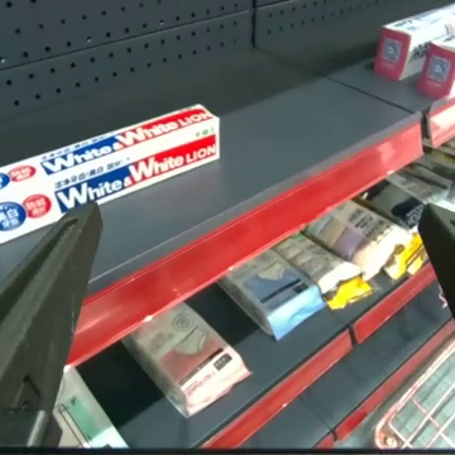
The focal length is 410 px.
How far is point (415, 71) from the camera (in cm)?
50.2
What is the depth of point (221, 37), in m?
0.571
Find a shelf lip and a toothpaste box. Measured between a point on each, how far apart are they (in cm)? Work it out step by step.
Shelf lip: pixel (154, 288), depth ≈ 28.9 cm
Toothpaste box: pixel (18, 197), depth ≈ 28.9 cm
Offset across the image ≈ 11.7 cm
Depth offset = 28.9 - 28.9 = 0.0 cm
Distance = √(offset across the image² + depth offset²) = √(11.7² + 0.0²) = 11.7 cm
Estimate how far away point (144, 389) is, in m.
0.633
